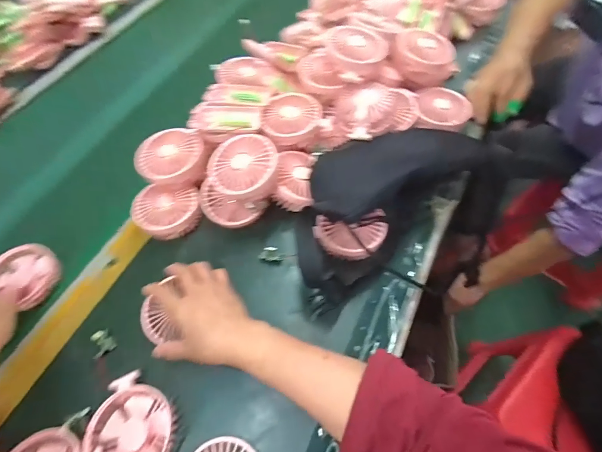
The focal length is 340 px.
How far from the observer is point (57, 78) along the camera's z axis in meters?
0.768

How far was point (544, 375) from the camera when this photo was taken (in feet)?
1.957

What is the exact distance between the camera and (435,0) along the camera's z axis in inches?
24.03

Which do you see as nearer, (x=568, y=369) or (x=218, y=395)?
(x=218, y=395)

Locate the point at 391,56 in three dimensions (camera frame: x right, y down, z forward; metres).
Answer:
(0.151, -0.284, 0.566)

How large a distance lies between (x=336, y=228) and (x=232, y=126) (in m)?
0.204

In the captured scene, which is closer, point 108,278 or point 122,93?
point 108,278

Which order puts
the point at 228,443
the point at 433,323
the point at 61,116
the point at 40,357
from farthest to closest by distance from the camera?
the point at 433,323 > the point at 61,116 > the point at 40,357 > the point at 228,443

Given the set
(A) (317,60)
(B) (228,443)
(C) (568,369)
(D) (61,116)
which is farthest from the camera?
(D) (61,116)

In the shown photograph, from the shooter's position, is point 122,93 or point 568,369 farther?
point 122,93

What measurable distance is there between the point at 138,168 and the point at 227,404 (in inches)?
13.76

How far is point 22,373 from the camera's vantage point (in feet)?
1.308

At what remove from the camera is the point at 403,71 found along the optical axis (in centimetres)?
56.5

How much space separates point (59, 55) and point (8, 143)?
0.772ft

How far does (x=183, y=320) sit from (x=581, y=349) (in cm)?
64.8

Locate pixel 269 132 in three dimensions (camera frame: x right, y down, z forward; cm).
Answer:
(-4.5, -13.4, 48.4)

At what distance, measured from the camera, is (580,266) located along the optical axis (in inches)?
40.14

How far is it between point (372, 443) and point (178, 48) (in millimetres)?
1027

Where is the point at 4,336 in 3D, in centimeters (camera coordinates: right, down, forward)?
(-32.9, 12.3, 37.3)

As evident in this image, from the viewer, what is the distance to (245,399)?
0.477 metres

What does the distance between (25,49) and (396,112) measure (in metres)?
0.874

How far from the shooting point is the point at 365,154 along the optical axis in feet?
1.528

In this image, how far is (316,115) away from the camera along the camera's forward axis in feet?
1.625
